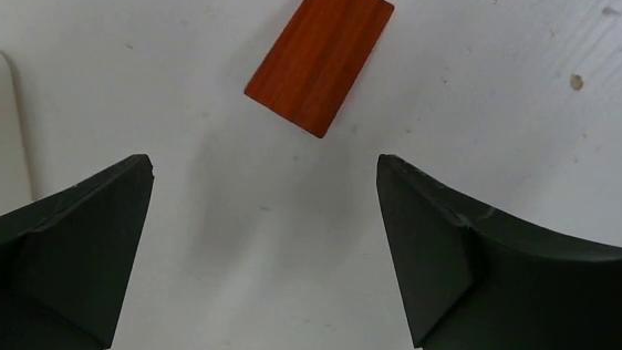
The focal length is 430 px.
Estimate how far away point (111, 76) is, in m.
0.195
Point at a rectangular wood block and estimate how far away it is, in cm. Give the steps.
Position in the image: (302, 81)
Opposite edges: (283, 30), (358, 73)
Span in pixels = √((358 − 283)² + (73 − 30)²) = 86 px
Physical span ≈ 2.9 cm
Depth = focal length × physical span / span in pixels = 430 × 2.9 / 86 = 14.5 cm
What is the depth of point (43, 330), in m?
0.084
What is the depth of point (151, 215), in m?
0.216
